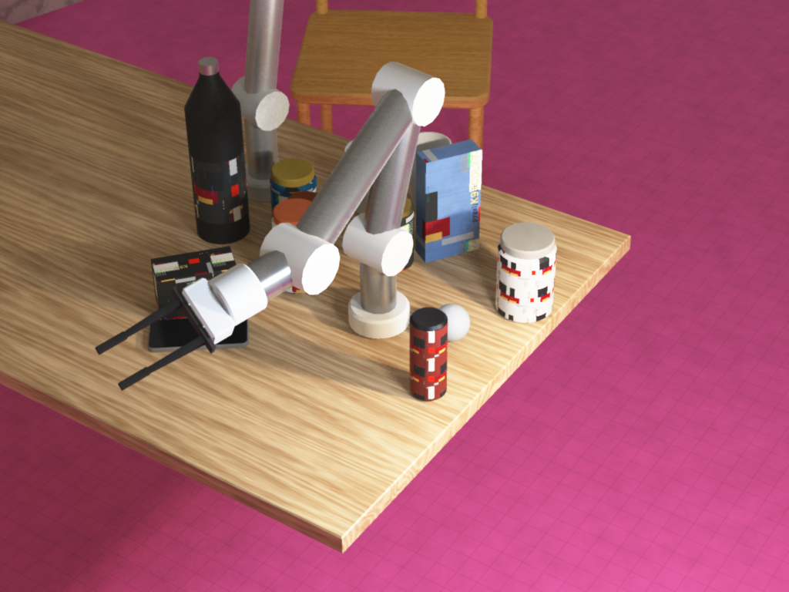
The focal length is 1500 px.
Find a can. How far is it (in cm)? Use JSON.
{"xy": [428, 354], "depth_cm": 207.8}
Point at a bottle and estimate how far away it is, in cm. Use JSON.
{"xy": [216, 158], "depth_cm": 235.5}
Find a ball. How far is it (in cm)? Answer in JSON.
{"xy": [456, 321], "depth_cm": 220.7}
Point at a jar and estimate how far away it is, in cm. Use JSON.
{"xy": [525, 273], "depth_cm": 221.4}
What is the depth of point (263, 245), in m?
1.928
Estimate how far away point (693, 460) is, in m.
2.994
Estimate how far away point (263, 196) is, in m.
2.541
